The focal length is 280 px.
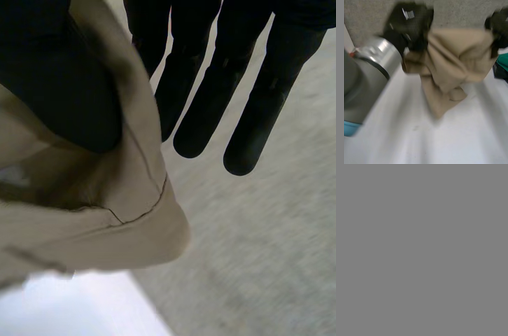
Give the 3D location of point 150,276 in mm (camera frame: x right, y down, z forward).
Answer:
(-40, 255, 645)

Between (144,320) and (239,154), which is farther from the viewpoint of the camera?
(144,320)

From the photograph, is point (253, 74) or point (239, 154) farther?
point (253, 74)

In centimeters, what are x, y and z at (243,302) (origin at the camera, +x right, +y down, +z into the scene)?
(15.5, 27.7, 57.8)

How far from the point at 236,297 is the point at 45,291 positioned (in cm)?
38.0

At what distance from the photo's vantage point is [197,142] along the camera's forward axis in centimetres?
13.8

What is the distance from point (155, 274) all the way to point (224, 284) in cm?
15.8

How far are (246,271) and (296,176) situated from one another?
22.1 cm

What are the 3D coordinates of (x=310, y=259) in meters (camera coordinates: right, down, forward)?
(0.277, 0.179, 0.549)

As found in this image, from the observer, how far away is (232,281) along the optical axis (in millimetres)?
589

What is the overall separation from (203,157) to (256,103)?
20.56 inches

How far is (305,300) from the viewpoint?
0.543 m

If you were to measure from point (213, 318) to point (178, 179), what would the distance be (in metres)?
0.310

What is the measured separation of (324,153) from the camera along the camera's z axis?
562mm

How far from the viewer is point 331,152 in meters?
0.559

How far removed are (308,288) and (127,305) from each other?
0.357m

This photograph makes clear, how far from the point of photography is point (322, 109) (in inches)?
22.49

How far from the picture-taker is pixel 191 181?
2.107 feet

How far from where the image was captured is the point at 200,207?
62.9cm

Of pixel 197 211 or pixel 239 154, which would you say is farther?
pixel 197 211

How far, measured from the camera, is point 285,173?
58.1 cm
